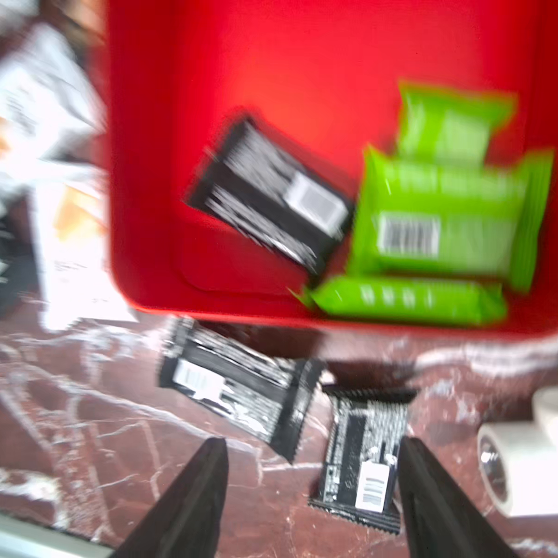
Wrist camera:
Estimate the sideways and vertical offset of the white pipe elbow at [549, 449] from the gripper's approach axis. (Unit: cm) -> right 11.3 centimeters, down 4.9 centimeters
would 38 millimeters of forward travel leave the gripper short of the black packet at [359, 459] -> yep
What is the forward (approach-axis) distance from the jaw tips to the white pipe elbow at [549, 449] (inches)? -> around 1.5 inches
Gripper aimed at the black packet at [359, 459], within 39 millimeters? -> nope
